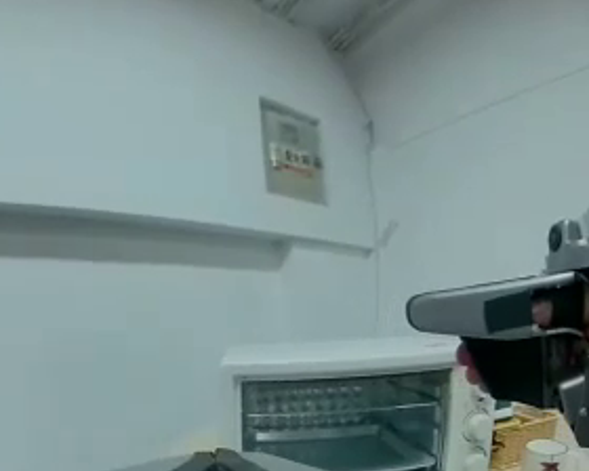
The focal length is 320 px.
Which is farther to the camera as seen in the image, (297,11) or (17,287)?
(297,11)

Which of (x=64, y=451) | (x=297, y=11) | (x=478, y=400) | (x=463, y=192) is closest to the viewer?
(x=478, y=400)

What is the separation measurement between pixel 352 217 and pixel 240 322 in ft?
2.985

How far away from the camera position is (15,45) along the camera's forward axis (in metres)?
0.871

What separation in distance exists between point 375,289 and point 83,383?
168.8cm

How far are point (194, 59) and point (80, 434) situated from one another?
68.49 inches

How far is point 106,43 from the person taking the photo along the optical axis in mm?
1140

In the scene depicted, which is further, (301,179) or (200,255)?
(301,179)

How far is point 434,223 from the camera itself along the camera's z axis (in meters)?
1.770

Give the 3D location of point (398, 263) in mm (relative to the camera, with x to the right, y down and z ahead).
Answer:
(600, 152, 1872)

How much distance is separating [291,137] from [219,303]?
988mm

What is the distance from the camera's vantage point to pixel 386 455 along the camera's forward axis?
48.4 centimetres

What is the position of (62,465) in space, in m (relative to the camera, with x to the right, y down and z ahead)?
(-0.809, 0.838, 0.751)

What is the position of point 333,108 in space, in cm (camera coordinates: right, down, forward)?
(26.7, -81.5, 208.6)

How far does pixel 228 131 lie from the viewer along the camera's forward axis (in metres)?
1.463

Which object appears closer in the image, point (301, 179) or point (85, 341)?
point (85, 341)

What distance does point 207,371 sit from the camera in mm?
1266

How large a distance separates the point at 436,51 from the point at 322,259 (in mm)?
1462

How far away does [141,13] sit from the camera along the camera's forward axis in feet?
4.270

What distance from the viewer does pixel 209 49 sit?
1.520 meters

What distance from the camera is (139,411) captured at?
101.9cm

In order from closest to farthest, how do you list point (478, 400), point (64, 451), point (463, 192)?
point (478, 400)
point (64, 451)
point (463, 192)

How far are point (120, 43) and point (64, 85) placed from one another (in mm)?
360
